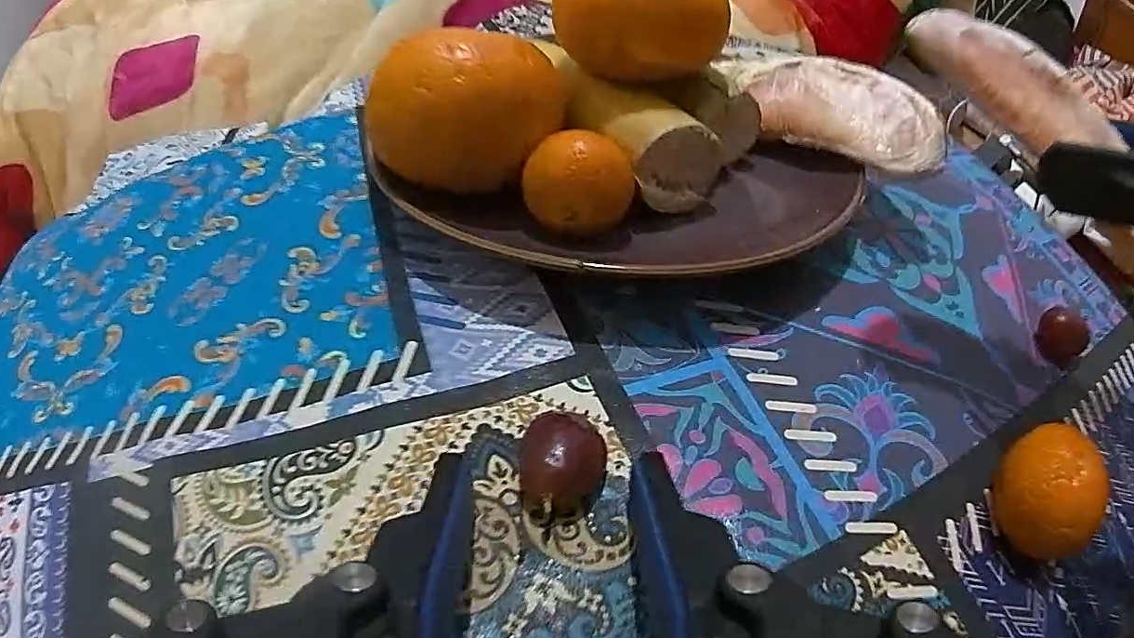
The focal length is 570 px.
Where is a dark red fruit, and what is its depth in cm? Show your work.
Position in the image: (564, 454)
Opposite edges: (563, 412), (563, 509)
Size in the image = 509 − 412 = 97 px
Actual size ≈ 2.2 cm
Distance from the camera = focal length × actual size / size in the image = 570 × 2.2 / 97 = 12.9 cm
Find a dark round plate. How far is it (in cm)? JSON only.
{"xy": [786, 197], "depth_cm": 19.5}
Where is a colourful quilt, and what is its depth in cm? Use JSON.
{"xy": [188, 33], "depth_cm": 39.2}
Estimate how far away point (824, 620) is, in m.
0.066
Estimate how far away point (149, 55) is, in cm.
37.4
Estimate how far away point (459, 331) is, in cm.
16.2
